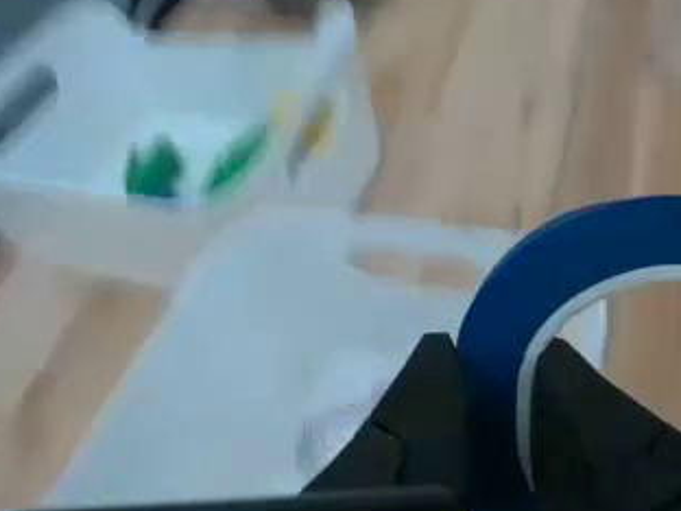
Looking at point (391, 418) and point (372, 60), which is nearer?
point (391, 418)

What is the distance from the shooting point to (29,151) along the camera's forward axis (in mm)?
411

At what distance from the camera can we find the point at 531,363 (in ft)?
0.305

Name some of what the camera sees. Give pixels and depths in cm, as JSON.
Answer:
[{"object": "tape roll", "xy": [494, 389], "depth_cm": 8.4}]

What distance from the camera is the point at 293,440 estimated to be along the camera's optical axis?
0.286 m

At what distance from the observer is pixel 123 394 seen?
0.735ft

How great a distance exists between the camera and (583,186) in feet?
1.067

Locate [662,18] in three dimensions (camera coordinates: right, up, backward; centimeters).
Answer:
(18.7, 13.8, -38.6)

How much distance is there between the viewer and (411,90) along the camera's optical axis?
1.357 feet

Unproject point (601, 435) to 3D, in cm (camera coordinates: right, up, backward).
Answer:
(2.7, -1.9, -7.0)

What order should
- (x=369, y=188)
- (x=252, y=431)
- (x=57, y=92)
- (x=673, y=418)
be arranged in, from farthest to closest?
(x=57, y=92)
(x=369, y=188)
(x=252, y=431)
(x=673, y=418)

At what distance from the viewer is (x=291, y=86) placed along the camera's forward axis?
39.3 centimetres

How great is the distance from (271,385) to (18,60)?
245 mm

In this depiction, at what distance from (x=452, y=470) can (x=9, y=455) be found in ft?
1.033

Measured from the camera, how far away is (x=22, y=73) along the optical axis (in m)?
0.411

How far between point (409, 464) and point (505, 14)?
420 millimetres

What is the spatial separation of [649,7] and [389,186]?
0.643 ft

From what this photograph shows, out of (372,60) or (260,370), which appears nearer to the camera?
(260,370)
